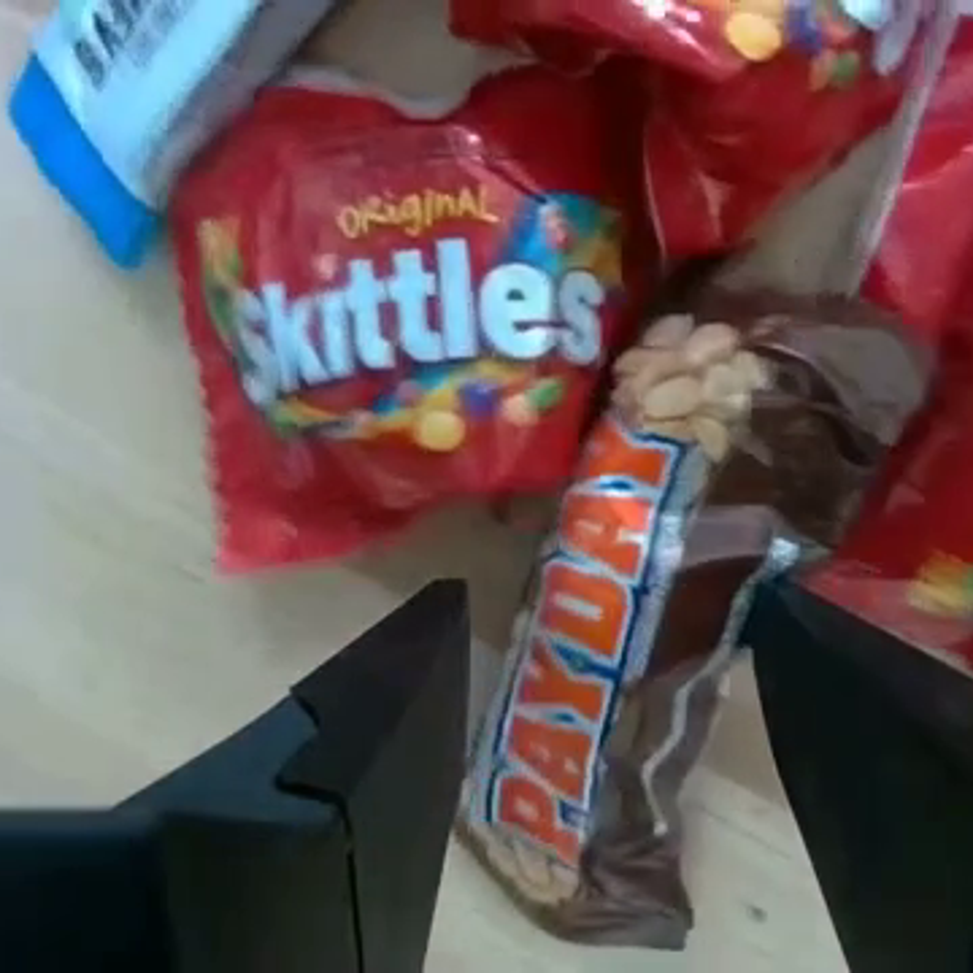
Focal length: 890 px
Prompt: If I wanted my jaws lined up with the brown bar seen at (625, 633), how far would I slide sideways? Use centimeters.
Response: left: 0.2 cm

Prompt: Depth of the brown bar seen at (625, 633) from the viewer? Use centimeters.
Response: about 10.4 cm

